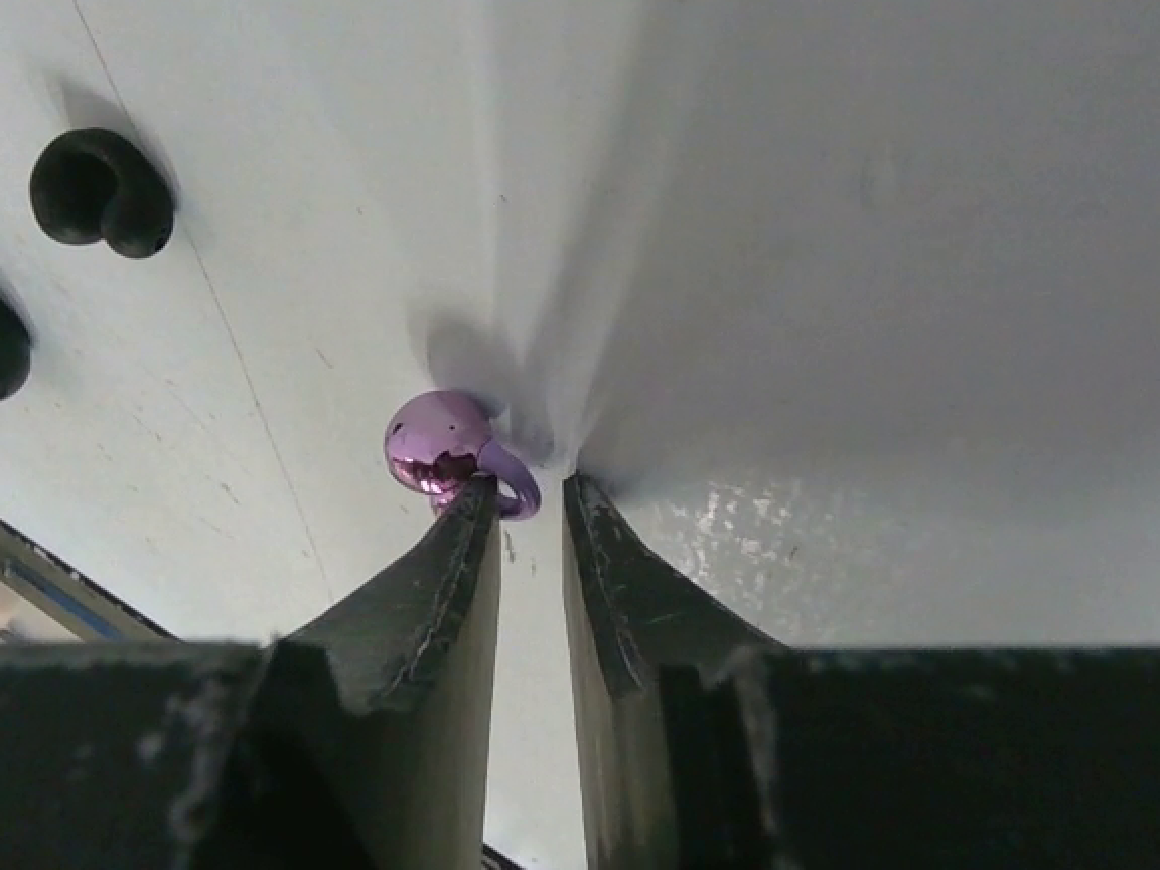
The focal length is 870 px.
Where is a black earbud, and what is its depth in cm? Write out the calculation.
Position in the image: (97, 186)
Endpoints: (33, 175), (175, 206)
Size in pixels = sqrt((175 - 33)^2 + (206 - 175)^2) = 145 px
Real size ≈ 2.5 cm
Distance from the camera = focal length * real size / size in pixels = 870 * 2.5 / 145 = 15.0 cm
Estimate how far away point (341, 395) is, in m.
0.174
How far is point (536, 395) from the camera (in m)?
0.140
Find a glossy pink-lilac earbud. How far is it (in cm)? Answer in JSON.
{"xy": [442, 448], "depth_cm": 14.7}
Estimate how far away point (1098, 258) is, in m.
0.080
